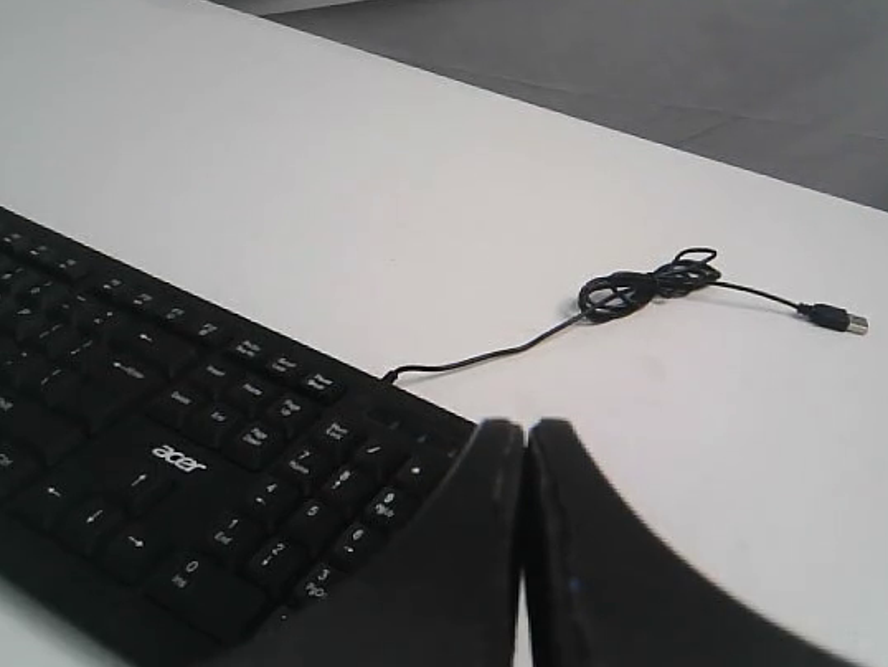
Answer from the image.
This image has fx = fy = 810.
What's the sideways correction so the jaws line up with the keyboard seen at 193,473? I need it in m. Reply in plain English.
The sideways correction needed to align the end effector with the keyboard seen at 193,473 is 0.118 meters to the left.

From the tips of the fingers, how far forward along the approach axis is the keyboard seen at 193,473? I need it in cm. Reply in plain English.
Looking down the gripper's axis, the fingertips are behind the keyboard seen at 193,473 by 16.2 centimeters.

